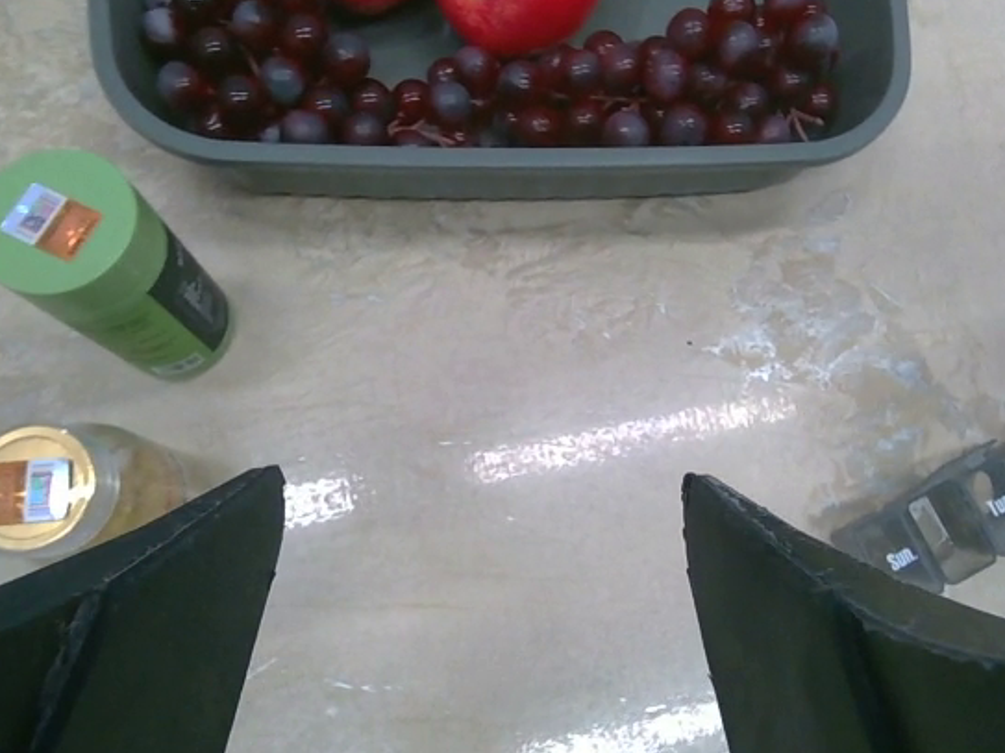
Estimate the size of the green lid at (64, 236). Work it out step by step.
Real span ≈ 5.3 cm
Endpoints: (9, 166), (120, 305)
Span in pixels = sqrt((120 - 9)^2 + (305 - 166)^2) = 178 px
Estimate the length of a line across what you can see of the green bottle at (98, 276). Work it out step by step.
Real span ≈ 4.9 cm
Endpoints: (68, 326), (145, 201)
Span in pixels = sqrt((145 - 68)^2 + (326 - 201)^2) = 147 px
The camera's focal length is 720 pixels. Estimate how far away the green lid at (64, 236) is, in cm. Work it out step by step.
Distance = focal length * real span / span in pixels = 720 * 5.3 / 178 = 21.4 cm
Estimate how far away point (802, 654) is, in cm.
8.8
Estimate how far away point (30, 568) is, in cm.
28.9
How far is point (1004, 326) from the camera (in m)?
0.355
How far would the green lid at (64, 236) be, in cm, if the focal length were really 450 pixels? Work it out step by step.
Distance = focal length * real span / span in pixels = 450 * 5.3 / 178 = 13.4 cm
